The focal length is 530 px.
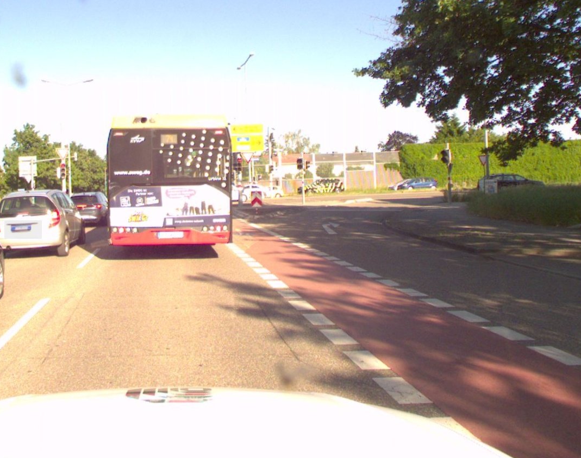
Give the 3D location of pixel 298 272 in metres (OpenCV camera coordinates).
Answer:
(0.02, 0.74, 9.69)

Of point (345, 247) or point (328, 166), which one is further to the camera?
point (328, 166)

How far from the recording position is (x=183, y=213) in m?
10.4

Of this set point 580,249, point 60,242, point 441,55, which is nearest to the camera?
point 60,242

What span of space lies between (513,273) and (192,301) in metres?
5.96

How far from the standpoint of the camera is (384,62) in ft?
53.1

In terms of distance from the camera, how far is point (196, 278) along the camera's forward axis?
29.0 feet

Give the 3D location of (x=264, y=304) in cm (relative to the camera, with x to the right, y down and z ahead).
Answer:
(-41, 97, 705)

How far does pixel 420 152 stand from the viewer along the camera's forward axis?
2831 inches

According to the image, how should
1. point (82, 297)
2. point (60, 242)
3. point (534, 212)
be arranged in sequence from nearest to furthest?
point (82, 297) → point (60, 242) → point (534, 212)

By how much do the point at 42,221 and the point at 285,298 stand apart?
6988 millimetres

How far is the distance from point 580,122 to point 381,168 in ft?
168

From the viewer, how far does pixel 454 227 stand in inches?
680

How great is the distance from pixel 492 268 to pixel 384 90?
305 inches

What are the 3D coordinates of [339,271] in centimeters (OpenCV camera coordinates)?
(73, 71, 989)

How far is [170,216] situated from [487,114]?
1330 centimetres

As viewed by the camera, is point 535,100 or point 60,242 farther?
point 535,100

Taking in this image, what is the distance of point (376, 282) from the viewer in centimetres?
879

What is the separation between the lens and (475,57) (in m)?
17.5

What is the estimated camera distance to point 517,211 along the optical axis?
19.7 m

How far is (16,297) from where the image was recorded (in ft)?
22.9

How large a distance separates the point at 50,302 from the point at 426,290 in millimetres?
5331

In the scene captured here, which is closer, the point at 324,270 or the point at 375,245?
the point at 324,270
